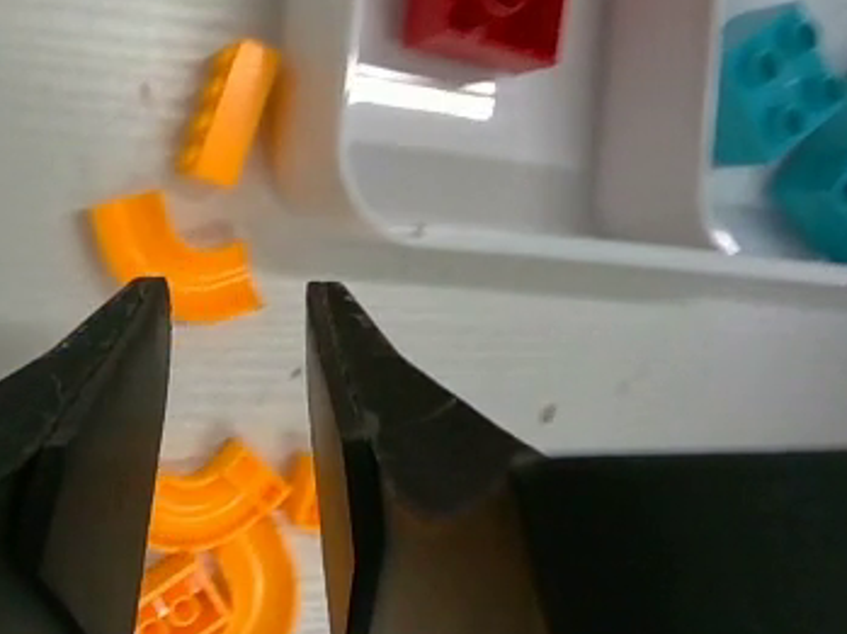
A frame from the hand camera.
### What is the lateral distance, with direction, from the gripper tips to the orange arch at column 139, row 244?
0.025 metres left

### Quick check: fingertips to the orange arch at column 139, row 244, along the approach axis, how far?
0.038 metres

